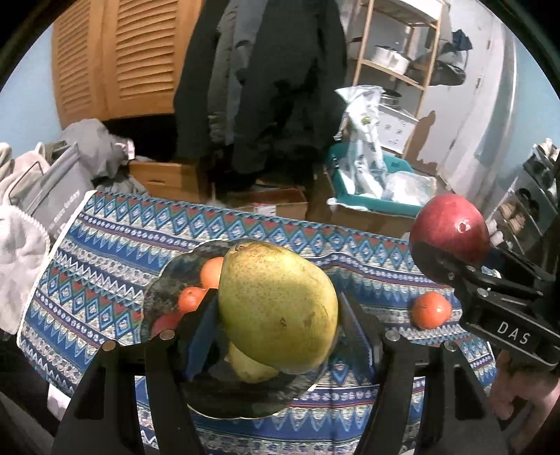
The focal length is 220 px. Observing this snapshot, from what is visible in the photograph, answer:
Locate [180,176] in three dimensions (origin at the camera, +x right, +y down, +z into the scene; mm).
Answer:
(-376, -227, 738)

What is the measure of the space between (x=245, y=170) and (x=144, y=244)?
1.097 feet

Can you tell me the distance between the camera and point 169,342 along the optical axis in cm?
6.6

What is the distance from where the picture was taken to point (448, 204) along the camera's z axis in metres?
0.118

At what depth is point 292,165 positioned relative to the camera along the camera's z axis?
0.690 meters

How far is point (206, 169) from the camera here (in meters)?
0.785

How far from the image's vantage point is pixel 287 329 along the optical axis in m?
0.086

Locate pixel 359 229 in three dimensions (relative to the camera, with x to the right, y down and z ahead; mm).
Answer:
(244, -21, 616)

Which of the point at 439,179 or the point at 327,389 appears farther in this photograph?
the point at 439,179

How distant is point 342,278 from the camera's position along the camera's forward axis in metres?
0.310

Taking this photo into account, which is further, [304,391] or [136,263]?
[136,263]

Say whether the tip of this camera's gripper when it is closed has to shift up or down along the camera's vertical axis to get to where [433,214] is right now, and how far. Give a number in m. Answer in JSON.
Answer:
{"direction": "up", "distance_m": 0.050}

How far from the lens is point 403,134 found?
2.175 feet

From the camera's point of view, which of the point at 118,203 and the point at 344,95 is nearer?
the point at 118,203

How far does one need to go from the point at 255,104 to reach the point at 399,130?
56.8 cm

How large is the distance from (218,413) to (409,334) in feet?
1.026

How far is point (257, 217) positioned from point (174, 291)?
0.192m

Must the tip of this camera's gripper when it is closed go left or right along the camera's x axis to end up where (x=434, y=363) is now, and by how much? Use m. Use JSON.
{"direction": "right", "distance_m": 0.060}

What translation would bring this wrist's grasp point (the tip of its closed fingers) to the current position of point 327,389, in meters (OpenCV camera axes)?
(0.062, 0.158, 0.084)

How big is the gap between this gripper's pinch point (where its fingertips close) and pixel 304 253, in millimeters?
234

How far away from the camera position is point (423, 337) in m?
0.288

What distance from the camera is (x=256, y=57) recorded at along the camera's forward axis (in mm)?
363

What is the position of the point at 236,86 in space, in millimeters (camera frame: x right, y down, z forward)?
(-101, -360, 422)

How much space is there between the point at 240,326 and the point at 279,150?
0.619 meters

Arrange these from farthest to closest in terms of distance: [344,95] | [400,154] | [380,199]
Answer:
[400,154], [380,199], [344,95]

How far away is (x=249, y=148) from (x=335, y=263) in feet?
1.209

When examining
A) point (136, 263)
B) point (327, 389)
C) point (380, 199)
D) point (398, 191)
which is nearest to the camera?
point (327, 389)
